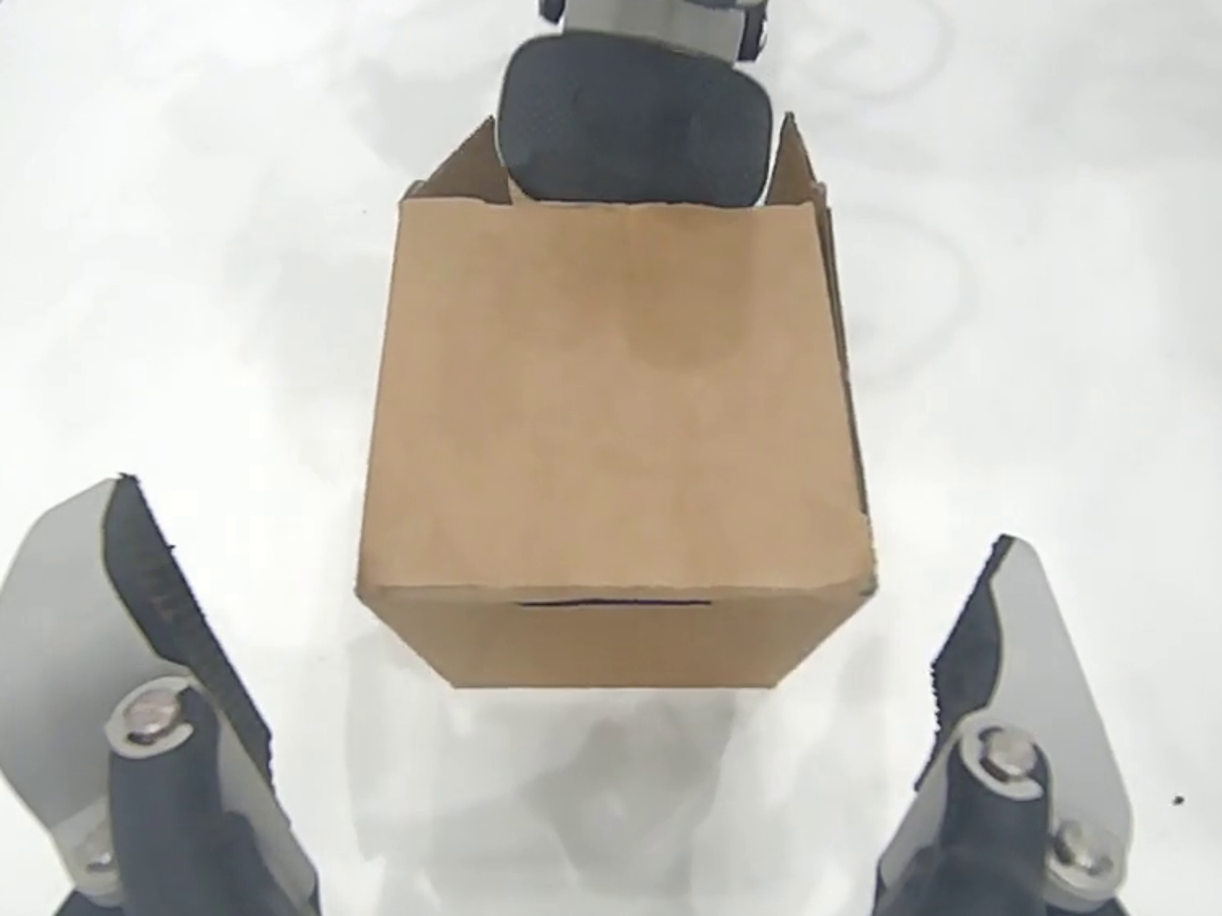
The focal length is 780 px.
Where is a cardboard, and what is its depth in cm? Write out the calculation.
Location: (612, 481)
Edge pixels: (376, 406), (852, 404)
Size in pixels = √((852 − 376)² + (406 − 404)²) = 476 px
Actual size ≈ 8.1 cm
Distance = focal length × actual size ÷ size in pixels = 780 × 8.1 ÷ 476 = 13.3 cm
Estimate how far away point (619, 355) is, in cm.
13.5
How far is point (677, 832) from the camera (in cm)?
17.9
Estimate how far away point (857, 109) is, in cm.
27.3
